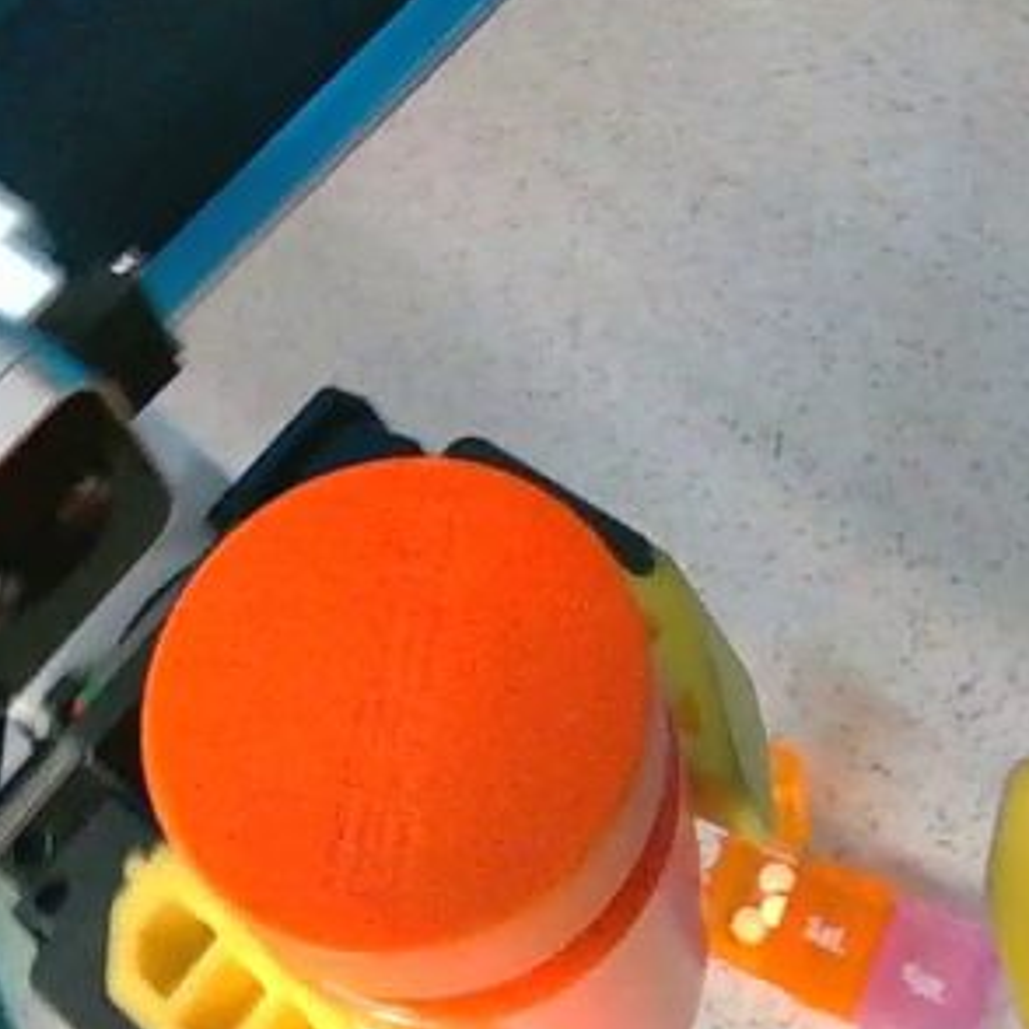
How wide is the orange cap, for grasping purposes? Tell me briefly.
0.046 m, roughly.

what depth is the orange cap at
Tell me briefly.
Close to 0.122 m.

